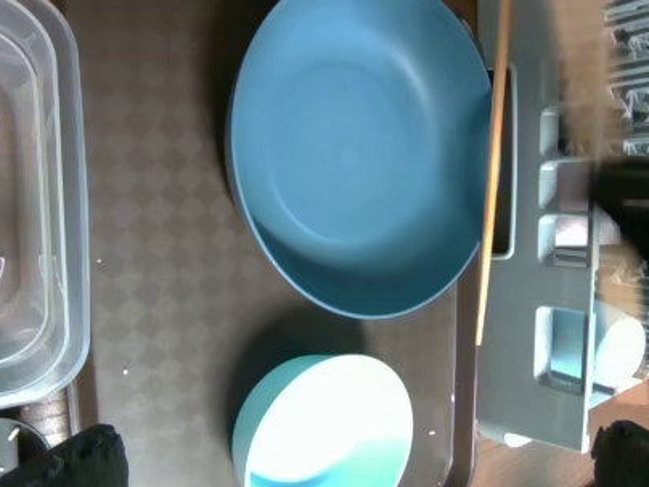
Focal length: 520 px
[request] What's the straight-line gap from fingertip to the thin wooden chopstick at (493, 143)? Report lengths in cm.
[reply] About 29 centimetres
